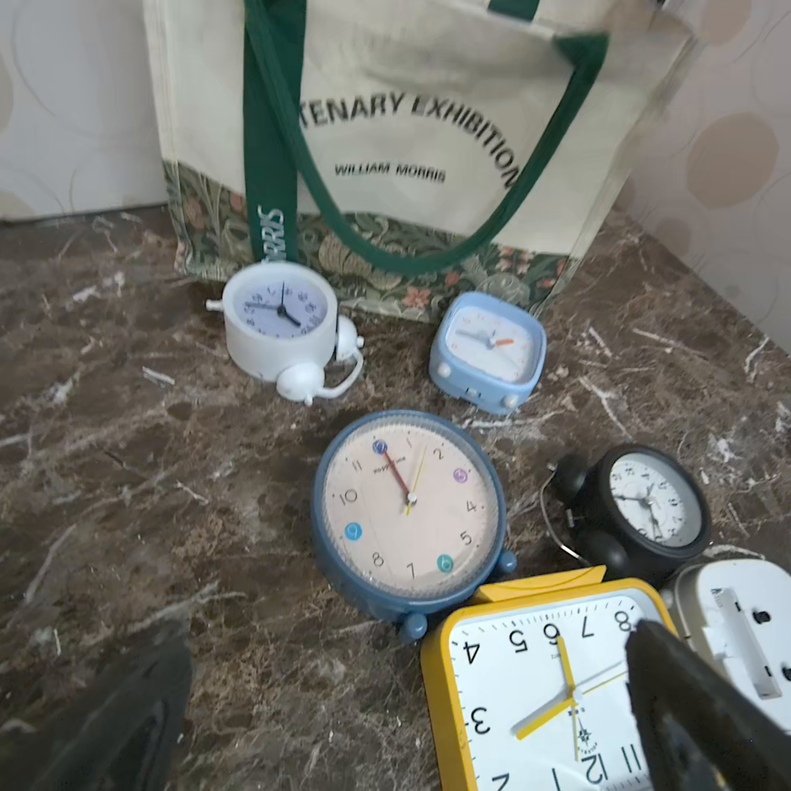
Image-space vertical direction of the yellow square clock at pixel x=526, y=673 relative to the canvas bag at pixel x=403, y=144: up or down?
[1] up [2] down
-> [2]
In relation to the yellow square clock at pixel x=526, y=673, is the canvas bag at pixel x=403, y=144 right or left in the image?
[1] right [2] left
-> [2]
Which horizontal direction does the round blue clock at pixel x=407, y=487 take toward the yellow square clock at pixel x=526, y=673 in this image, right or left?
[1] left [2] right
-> [2]
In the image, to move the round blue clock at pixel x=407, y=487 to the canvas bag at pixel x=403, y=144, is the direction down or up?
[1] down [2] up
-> [2]
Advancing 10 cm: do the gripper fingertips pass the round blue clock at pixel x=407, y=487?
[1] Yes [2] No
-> [2]
